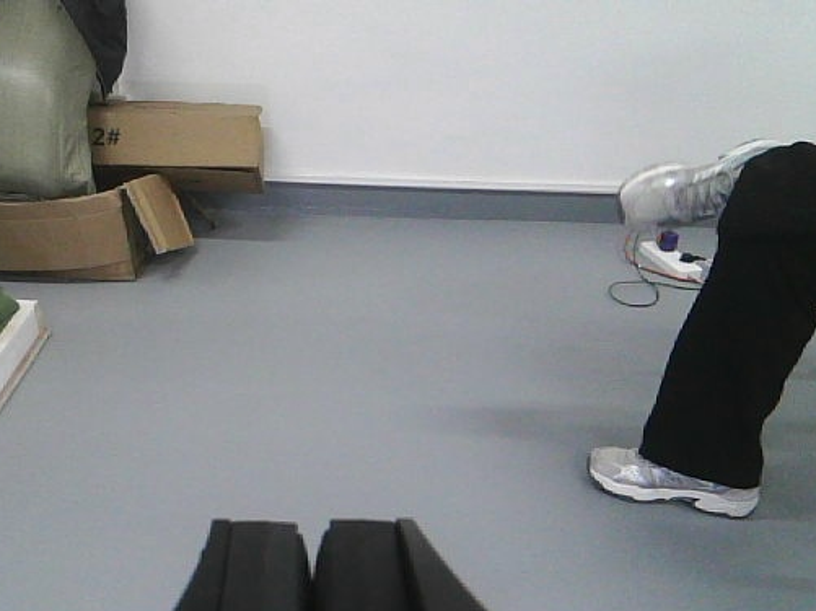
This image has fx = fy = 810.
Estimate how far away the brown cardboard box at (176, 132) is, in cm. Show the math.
Real size ≈ 24.1 cm
Edges: (175, 186), (177, 103)
Apparent size = sqrt((177 - 175)^2 + (186 - 103)^2) = 83 px
Distance from the camera = focal length * real size / apparent size = 810 * 24.1 / 83 = 235.2 cm
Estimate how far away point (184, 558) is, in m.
1.364
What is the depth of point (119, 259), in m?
2.223
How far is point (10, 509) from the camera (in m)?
1.457
